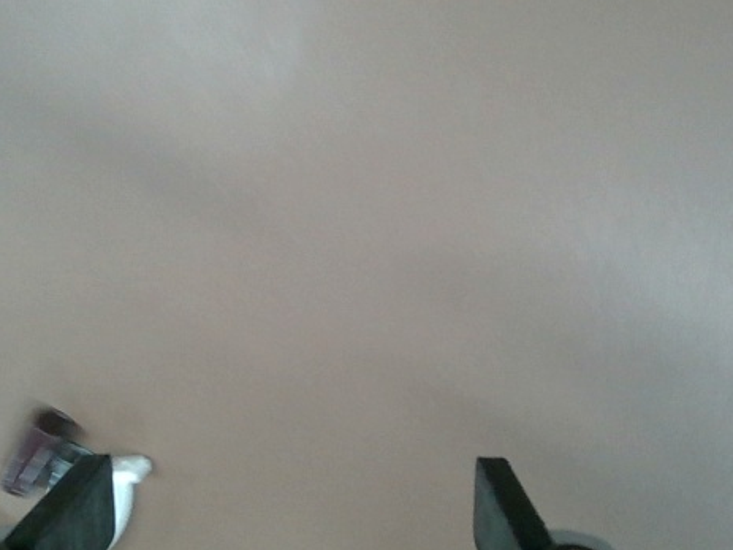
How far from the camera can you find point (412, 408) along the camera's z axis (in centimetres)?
43.5

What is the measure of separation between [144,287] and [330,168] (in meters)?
0.156

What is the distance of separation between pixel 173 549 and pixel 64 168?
0.972 feet

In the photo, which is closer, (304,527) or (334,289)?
(334,289)

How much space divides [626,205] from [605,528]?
0.228m

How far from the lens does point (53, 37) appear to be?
0.397 metres

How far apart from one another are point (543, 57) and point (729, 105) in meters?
0.117

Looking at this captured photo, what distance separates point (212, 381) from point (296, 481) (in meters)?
0.096

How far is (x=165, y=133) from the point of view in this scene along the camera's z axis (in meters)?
0.406

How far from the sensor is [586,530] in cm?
44.6

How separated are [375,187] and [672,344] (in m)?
0.222

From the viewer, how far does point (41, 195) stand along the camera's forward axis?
0.418 meters

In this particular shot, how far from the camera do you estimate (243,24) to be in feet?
1.279

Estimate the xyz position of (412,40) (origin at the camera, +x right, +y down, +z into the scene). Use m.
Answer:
(0.029, -0.149, 0.387)

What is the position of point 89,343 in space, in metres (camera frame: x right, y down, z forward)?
(-0.203, 0.050, 0.438)

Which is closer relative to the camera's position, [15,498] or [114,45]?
[114,45]

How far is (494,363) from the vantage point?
426 millimetres

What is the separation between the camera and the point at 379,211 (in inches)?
16.11

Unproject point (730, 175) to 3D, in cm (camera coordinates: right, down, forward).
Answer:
(22.8, -6.3, 39.5)

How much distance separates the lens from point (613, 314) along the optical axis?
0.415m

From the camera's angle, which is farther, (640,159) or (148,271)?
(148,271)
